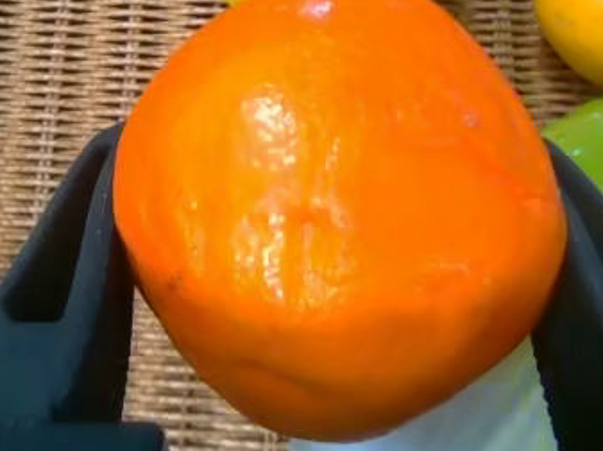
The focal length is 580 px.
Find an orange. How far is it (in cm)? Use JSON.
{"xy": [340, 217], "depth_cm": 7.3}
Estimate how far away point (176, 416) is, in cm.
20.2
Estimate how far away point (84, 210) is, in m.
0.099
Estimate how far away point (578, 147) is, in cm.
17.6
